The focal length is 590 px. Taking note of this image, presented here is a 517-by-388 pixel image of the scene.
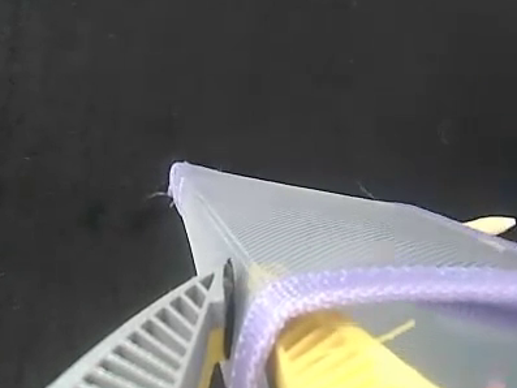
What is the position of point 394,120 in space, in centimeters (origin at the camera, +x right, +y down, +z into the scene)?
(8.1, -4.4, 34.4)

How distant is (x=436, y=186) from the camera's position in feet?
1.09

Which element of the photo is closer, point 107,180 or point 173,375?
point 173,375

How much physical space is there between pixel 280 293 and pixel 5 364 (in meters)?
0.26

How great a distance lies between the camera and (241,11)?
36.6 cm

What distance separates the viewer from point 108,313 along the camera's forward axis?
0.32 metres

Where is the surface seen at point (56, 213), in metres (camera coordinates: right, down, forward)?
(-0.110, 0.010, 0.336)

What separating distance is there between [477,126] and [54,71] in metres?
0.25

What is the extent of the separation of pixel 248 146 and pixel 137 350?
0.804 feet

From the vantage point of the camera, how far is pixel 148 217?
1.095 feet

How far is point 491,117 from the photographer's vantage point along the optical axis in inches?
13.46

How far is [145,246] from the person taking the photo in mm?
330

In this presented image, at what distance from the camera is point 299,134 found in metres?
0.34

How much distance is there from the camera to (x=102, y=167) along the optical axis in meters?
0.34

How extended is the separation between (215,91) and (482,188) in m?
0.17

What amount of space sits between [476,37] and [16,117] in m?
0.28

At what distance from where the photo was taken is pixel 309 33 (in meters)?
0.36

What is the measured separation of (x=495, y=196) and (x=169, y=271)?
18.9 cm

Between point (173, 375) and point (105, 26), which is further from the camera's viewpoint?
point (105, 26)

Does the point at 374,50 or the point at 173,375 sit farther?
the point at 374,50

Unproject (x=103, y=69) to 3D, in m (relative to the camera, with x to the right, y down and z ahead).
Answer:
(-0.091, -0.074, 0.357)
